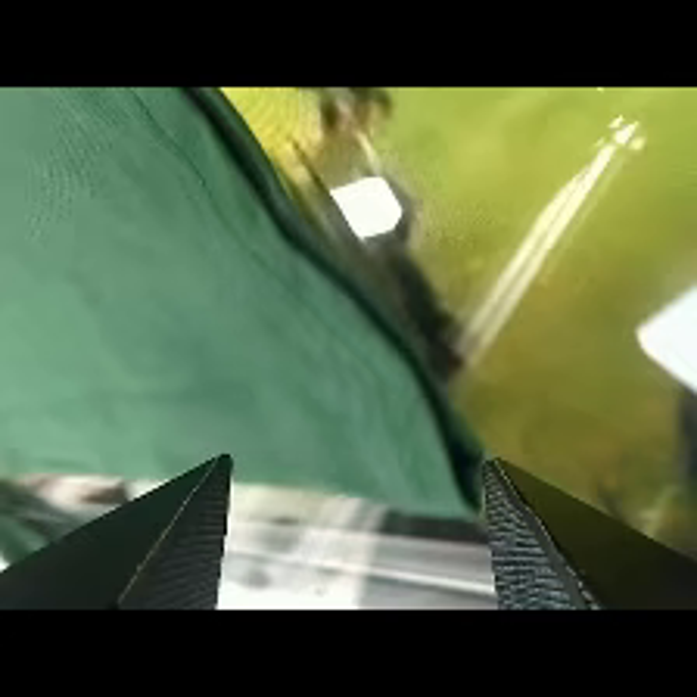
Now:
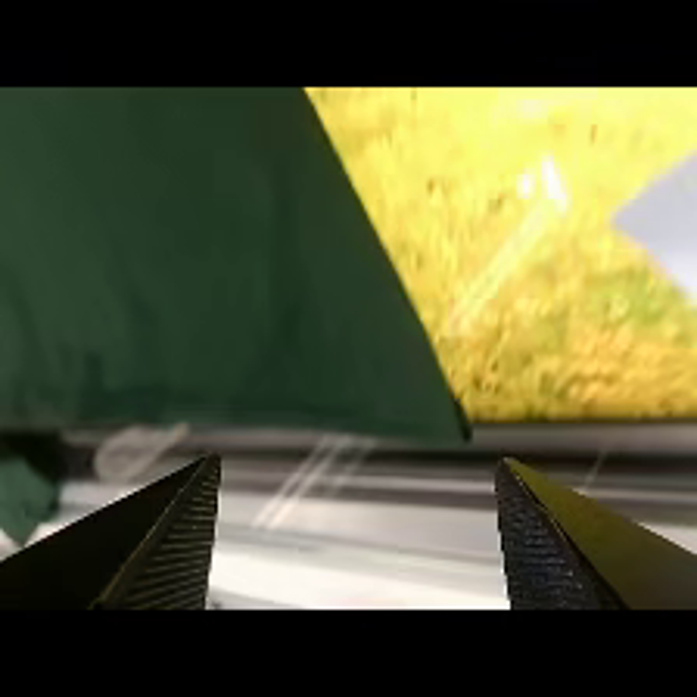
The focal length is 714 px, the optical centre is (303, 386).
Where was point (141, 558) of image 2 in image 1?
on the gripper
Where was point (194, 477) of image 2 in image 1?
on the gripper
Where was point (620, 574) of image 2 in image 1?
on the gripper
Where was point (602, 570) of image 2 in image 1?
on the gripper
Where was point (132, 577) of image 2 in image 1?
on the gripper
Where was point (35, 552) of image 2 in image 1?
on the gripper
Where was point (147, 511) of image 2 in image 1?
on the gripper
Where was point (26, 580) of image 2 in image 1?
on the gripper
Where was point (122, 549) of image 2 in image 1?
on the gripper
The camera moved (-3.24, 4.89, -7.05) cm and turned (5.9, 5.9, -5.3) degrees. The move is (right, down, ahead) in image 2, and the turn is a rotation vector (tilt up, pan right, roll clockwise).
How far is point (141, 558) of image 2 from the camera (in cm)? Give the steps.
Match in image 1: it moves with the camera, so can't triangulate
Estimated depth ≈ 13.6 cm
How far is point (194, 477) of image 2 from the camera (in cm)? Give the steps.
Match in image 1: it moves with the camera, so can't triangulate
Estimated depth ≈ 15.6 cm
